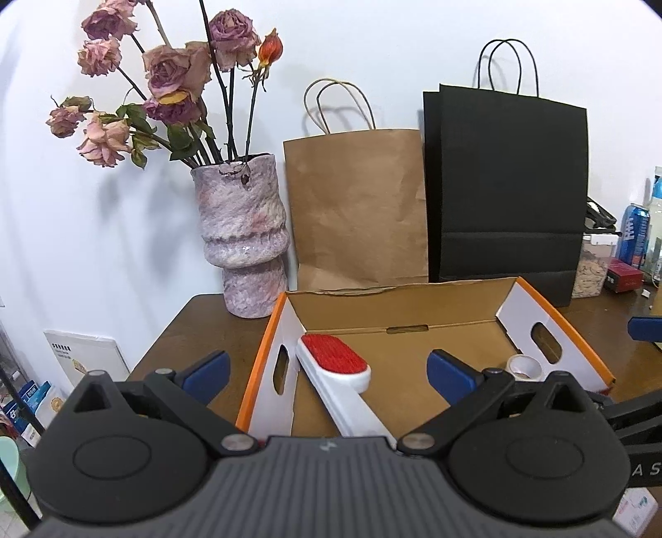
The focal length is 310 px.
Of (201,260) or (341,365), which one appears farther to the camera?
(201,260)

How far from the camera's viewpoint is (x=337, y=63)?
395 millimetres

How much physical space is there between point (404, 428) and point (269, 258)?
278 mm

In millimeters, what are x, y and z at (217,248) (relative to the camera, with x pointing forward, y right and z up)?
(406, -153, 38)

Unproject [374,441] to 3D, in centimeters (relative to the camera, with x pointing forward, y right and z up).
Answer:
(6.0, 1.0, -3.6)

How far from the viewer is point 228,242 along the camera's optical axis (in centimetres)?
40.0

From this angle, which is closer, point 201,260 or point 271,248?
point 271,248

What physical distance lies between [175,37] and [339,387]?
59.8cm

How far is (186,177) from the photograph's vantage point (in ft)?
1.609

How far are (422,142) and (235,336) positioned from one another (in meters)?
0.401

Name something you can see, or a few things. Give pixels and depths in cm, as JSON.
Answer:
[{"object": "white lint brush", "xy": [337, 374], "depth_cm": 25.5}, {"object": "cardboard box", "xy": [396, 306], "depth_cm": 39.5}, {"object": "vase", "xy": [242, 240], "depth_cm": 40.1}, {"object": "brown bag", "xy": [355, 206], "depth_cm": 42.6}, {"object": "black bag", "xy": [509, 186], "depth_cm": 35.2}]

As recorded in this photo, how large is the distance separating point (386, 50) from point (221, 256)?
400 mm

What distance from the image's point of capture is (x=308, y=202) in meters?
0.449

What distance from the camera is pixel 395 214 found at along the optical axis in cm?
41.9

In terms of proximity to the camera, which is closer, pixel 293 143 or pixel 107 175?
pixel 293 143

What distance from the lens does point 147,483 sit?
0.131 ft

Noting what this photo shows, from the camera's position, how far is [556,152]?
31.9cm

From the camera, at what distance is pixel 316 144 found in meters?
0.417
